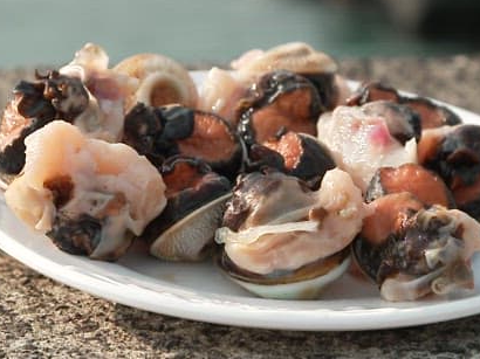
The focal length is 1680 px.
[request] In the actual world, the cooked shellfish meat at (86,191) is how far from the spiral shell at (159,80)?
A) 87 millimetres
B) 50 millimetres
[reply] A
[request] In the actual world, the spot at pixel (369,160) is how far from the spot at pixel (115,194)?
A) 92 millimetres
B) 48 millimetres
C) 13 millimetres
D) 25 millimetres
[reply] A
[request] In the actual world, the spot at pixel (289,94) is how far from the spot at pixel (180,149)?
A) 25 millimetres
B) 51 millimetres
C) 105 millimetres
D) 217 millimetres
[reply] B
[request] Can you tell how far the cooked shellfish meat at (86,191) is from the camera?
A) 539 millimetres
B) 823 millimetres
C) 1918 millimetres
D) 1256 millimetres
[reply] A
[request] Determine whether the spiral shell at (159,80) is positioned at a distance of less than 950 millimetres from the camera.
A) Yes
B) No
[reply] A
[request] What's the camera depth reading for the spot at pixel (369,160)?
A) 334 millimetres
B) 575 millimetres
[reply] B
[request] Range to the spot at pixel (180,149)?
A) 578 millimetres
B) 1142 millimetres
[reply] A
